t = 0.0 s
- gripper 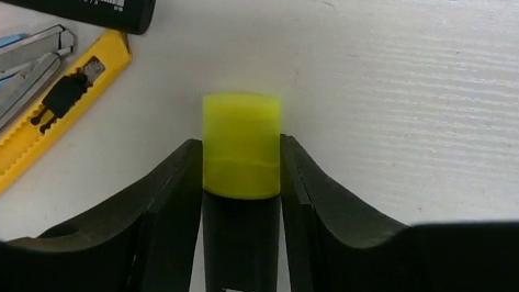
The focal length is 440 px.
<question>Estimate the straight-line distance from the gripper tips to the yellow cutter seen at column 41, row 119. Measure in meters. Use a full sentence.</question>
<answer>The yellow cutter seen at column 41, row 119 sits 0.076 m from the gripper's fingertips.</answer>
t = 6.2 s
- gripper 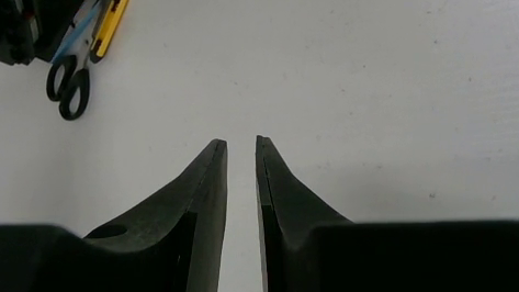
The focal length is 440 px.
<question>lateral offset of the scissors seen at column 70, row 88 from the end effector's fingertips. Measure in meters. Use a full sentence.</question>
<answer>The TCP must translate sideways to align with the scissors seen at column 70, row 88, by 0.182 m left.</answer>
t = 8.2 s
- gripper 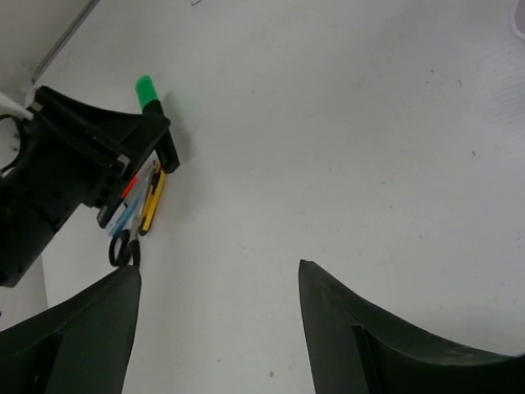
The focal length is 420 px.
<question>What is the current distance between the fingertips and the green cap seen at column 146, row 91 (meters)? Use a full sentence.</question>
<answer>The gap from the gripper tips to the green cap seen at column 146, row 91 is around 0.363 m.</answer>
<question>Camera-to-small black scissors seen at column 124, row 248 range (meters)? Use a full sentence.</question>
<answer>Looking through the camera, the small black scissors seen at column 124, row 248 are about 0.529 m away.</answer>
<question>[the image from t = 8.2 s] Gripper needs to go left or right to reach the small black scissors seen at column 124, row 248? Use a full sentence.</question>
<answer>To line up with the small black scissors seen at column 124, row 248, the gripper must shift left.</answer>
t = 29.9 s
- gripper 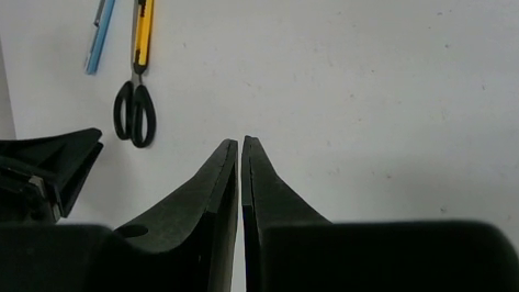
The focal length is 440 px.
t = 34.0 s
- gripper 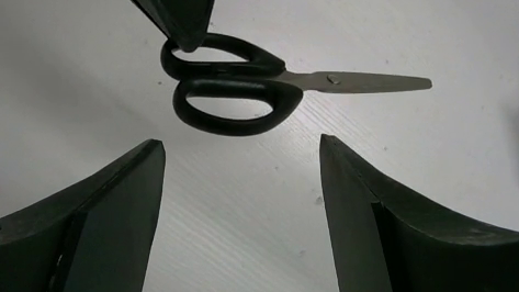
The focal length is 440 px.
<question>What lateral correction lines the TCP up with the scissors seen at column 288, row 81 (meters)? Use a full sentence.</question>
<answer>The lateral move that lines the hand up with the scissors seen at column 288, row 81 is 0.021 m right.</answer>
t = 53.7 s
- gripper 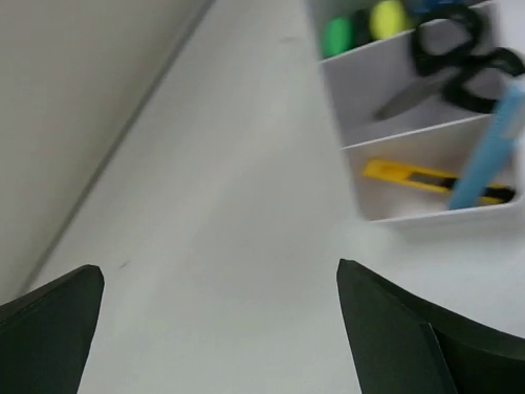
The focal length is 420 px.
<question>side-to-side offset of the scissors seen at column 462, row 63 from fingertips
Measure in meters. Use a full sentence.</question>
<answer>The side-to-side move that centers the gripper on the scissors seen at column 462, row 63 is 0.139 m right.</answer>
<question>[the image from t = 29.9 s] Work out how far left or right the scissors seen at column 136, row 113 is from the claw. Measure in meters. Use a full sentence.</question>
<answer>Compared with the fingertips, the scissors seen at column 136, row 113 sit off to the side by 0.111 m left.</answer>
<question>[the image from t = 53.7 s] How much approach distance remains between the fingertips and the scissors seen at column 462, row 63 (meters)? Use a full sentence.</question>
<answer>Along the gripper's pointing direction, the scissors seen at column 462, row 63 lie ahead of the fingertips by 0.140 m.</answer>
